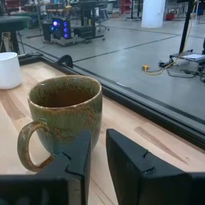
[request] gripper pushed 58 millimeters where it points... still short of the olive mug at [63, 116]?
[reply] yes
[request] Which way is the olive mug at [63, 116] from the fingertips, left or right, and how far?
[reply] 0.030 meters left
